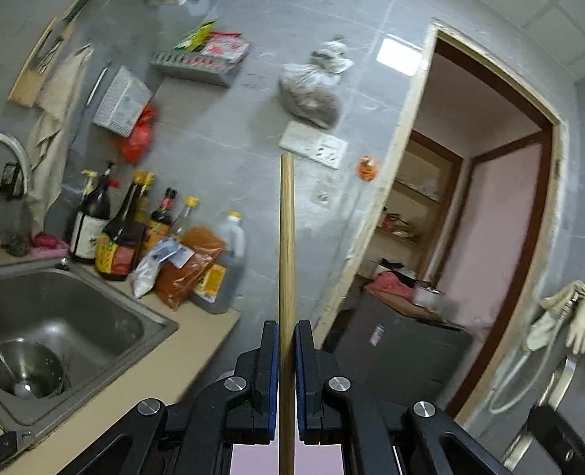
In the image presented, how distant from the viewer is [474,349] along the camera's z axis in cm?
107.0

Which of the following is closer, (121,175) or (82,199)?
(82,199)

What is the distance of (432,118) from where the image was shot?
1.898 m

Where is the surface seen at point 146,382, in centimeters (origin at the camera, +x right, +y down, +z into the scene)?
(-20.3, 20.0, 31.1)

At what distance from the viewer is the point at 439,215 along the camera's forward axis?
1935 millimetres

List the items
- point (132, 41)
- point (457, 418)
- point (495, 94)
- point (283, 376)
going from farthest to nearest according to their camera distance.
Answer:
point (495, 94), point (457, 418), point (132, 41), point (283, 376)

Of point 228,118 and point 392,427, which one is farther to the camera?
point 228,118

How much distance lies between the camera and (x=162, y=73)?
0.705 meters

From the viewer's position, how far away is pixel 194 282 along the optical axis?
2.045 feet

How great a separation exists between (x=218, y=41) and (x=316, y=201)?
1.890 feet

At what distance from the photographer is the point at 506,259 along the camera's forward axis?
44.04 inches

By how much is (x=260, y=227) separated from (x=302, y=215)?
0.114 metres

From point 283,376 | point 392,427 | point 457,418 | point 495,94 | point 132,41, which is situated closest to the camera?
point 392,427

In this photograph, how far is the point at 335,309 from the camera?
754mm

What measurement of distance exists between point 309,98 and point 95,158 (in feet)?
1.949

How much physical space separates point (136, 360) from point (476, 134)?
97.59 inches

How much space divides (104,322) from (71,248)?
22.3 cm

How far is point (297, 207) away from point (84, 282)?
563 millimetres

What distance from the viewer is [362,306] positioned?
1467 mm

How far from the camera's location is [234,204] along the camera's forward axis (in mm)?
742

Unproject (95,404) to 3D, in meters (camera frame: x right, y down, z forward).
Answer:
(-0.231, 0.191, 0.220)

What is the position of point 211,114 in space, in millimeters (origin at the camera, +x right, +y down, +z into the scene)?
(-233, -365, 740)

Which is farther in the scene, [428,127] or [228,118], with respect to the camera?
[428,127]
